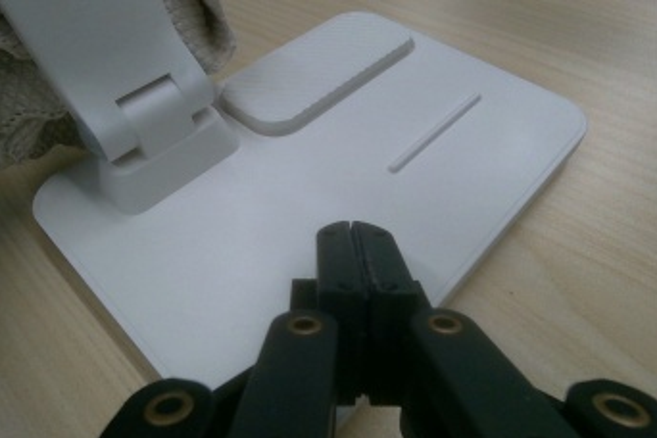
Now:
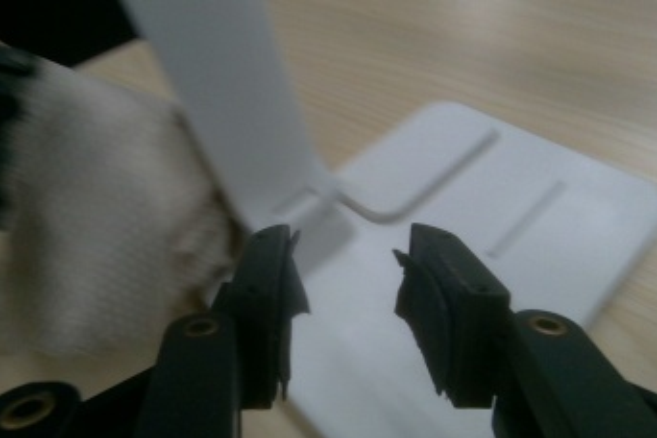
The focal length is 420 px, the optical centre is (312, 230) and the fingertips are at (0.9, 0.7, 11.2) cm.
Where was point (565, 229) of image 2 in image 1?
[476, 145]
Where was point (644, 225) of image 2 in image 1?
[559, 148]
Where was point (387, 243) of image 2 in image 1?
[274, 158]
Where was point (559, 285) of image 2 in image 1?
[464, 204]
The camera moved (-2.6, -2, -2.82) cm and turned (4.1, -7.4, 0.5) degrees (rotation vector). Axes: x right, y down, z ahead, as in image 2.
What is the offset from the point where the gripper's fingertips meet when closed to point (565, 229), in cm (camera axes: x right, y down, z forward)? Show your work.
Match in image 1: (476, 145)
Lens distortion: small
Without the rotation = (476, 145) rotated by (-4.1, 7.4, -0.5) degrees = (539, 170)
Disparity in y = 170 - 229 = -59 px
Pixels from centre = 170 - 230 = -60 px
Depth = (focal length · move down - pixels from centre · move ahead) / disparity = (420 · (-2) - (-60) · (-2.82)) / (-59) = (-840 - 169.2) / (-59) = -1009.2 / (-59) = 17.1 cm
Right of the camera = (x - centre x) · depth / focal length = (565 - 312) · 17.1 / 420 = 10.3 cm
Down from the camera = (y - centre y) · depth / focal length = (229 - 230) · 17.1 / 420 = 0.0 cm
Offset = (right, down, depth) - fingertips = (10.3, 0.0, 17.1) - (0.9, 0.7, 11.2) = (9.4, -0.7, 5.9) cm
Is that point where the fingertips would close? no
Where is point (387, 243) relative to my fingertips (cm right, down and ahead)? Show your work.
Match in image 1: (274, 158)
Lens distortion: small
Without the rotation = (274, 158) rotated by (-4.1, 7.4, -0.5) degrees = (328, 189)
Disparity in x = 328 - 387 = -59 px
Pixels from centre = 328 - 312 = 16 px
Depth = (focal length · move right - pixels from centre · move ahead) / disparity = (420 · (-2.6) - 16 · (-2.82)) / (-59) = (-1092 - (-45.12)) / (-59) = -1046.88 / (-59) = 17.7 cm
Right of the camera = (x - centre x) · depth / focal length = (387 - 312) · 17.7 / 420 = 3.2 cm
Down from the camera = (y - centre y) · depth / focal length = (243 - 230) · 17.7 / 420 = 0.5 cm
Offset = (right, down, depth) - fingertips = (3.2, 0.5, 17.7) - (0.9, 0.7, 11.2) = (2.3, -0.2, 6.5) cm
Is that point where the fingertips would close? no
